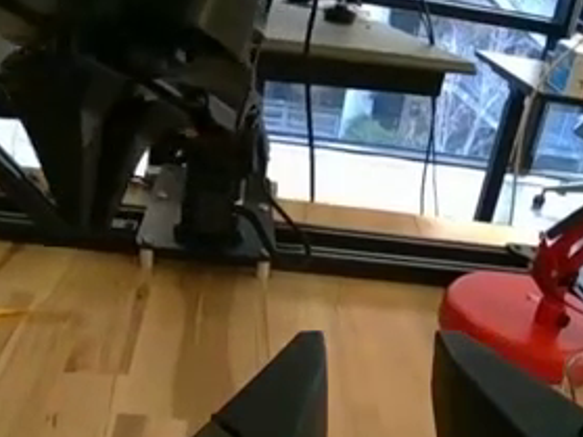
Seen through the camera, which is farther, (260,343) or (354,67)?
(354,67)

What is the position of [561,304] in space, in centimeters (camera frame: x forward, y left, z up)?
(55.8, -22.7, -7.2)

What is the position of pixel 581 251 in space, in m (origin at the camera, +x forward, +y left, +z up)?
(0.525, -0.230, -0.027)

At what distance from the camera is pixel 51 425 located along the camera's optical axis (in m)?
0.418

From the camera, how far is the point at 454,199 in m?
3.216

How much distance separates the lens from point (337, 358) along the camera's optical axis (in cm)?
52.6

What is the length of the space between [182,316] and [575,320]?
0.335 meters

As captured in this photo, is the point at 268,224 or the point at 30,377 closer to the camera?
the point at 30,377

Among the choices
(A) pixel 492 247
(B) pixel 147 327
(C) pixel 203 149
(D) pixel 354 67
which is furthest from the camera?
(D) pixel 354 67

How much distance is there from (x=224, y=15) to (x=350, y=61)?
30.15 inches

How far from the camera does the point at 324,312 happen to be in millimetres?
591

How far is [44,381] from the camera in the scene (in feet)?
1.497

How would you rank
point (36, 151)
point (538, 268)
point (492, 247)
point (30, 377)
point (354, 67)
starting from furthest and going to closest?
1. point (354, 67)
2. point (492, 247)
3. point (538, 268)
4. point (30, 377)
5. point (36, 151)

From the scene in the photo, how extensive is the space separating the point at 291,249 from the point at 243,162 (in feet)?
0.321

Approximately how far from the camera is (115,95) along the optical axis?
12.97 inches

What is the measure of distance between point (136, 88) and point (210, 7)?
2.18 inches

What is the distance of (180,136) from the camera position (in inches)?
24.13

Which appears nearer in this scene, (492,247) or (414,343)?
(414,343)

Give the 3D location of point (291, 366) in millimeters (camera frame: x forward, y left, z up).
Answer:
(88, 0, -19)

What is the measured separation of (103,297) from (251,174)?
17.7cm

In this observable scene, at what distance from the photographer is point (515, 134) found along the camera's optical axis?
247.1 centimetres

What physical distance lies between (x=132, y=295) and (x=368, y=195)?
263.6cm

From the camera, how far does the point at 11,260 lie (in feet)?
1.946
